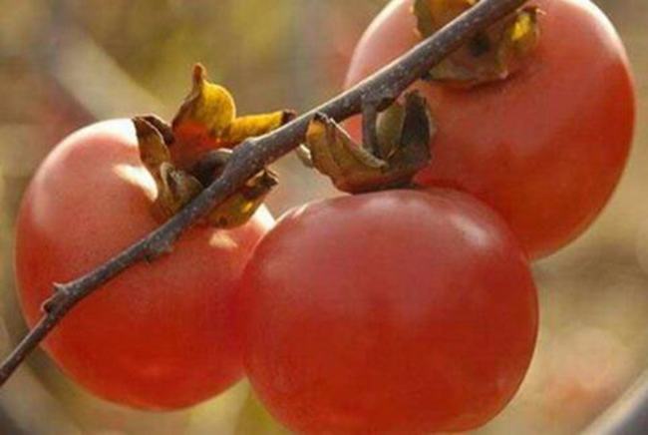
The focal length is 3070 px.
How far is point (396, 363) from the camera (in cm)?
49.2
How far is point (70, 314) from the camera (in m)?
0.520
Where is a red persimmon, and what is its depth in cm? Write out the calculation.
Location: (141, 303)
Edge pixels: (55, 148), (198, 401)
Size in pixels = sqrt((198 - 55)**2 + (401 - 148)**2) = 291 px
Actual size ~ 4.9 cm
Depth = focal length * actual size / size in pixels = 3070 * 4.9 / 291 = 51.7 cm
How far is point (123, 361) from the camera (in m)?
0.522
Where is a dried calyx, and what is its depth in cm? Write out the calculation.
Location: (202, 153)
Edge pixels: (200, 65), (208, 222)
Size in pixels = sqrt((208 - 200)**2 + (222 - 65)**2) = 157 px
Actual size ~ 2.7 cm
Depth = focal length * actual size / size in pixels = 3070 * 2.7 / 157 = 52.8 cm
